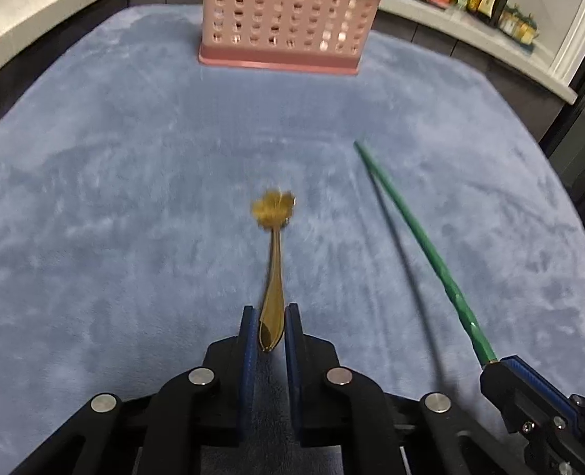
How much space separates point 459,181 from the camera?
0.268 m

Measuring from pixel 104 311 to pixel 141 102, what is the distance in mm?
192

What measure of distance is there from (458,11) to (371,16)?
870mm

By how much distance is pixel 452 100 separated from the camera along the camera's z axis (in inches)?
14.57

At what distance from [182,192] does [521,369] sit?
22.1 centimetres

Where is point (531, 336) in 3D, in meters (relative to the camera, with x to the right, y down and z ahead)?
(0.188, 0.077, 0.190)

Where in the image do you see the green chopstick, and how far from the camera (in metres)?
[414,232], 0.210 metres

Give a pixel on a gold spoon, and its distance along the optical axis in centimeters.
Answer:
[274, 252], 18.6 centimeters

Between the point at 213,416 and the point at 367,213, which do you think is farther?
the point at 367,213

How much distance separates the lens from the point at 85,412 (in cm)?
5.8

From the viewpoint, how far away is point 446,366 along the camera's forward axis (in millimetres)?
169

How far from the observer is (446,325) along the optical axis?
0.184 m

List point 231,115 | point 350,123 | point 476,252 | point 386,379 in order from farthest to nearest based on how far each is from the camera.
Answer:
point 350,123 → point 231,115 → point 476,252 → point 386,379

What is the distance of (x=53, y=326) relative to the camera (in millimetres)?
134

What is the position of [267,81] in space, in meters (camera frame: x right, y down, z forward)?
(-0.023, -0.157, 0.295)

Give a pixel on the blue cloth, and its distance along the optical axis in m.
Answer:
(112, 183), 0.192 m

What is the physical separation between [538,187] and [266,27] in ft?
1.200

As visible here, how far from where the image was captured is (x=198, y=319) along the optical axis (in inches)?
6.24

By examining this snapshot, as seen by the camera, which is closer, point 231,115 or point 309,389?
point 309,389

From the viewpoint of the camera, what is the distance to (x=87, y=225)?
6.77 inches
